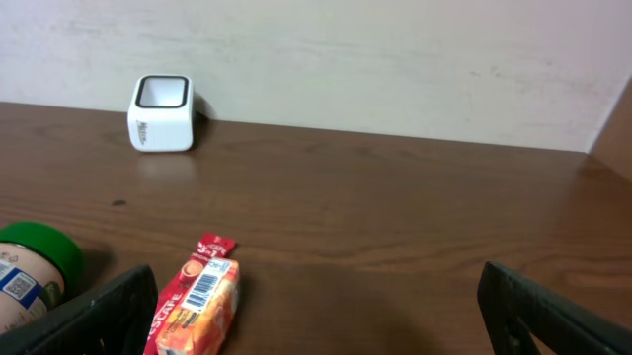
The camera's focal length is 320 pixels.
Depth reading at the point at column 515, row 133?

61.3 centimeters

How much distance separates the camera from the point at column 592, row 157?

61.1 centimeters

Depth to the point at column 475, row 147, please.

60.2 centimeters

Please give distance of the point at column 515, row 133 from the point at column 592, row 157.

15.5 centimeters

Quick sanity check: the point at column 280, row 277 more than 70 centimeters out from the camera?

no

